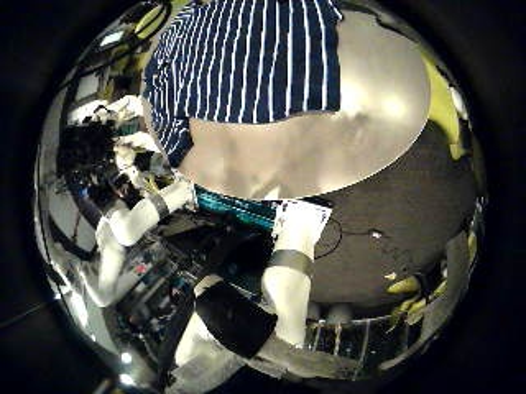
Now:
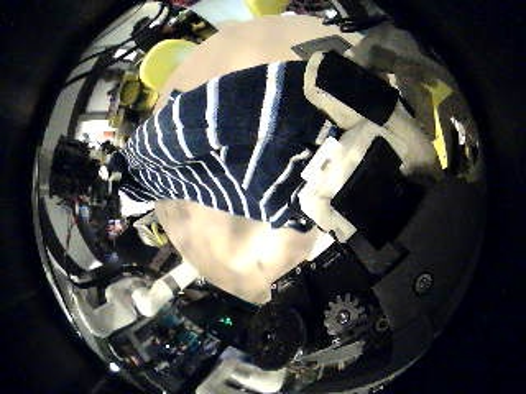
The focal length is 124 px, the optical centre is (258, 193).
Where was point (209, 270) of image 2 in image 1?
[200, 166]
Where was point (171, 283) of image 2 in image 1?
[158, 202]
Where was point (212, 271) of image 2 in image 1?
[204, 166]
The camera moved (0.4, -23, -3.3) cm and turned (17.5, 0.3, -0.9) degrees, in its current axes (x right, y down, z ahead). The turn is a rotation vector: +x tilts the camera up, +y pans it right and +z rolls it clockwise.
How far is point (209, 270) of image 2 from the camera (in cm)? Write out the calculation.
Match in image 1: (200, 166)
Lens distortion: too large to triangulate
Depth by eye ≈ 35.2 cm
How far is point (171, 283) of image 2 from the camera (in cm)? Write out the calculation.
Match in image 1: (158, 202)
Lens distortion: too large to triangulate
Depth by eye ≈ 35.2 cm
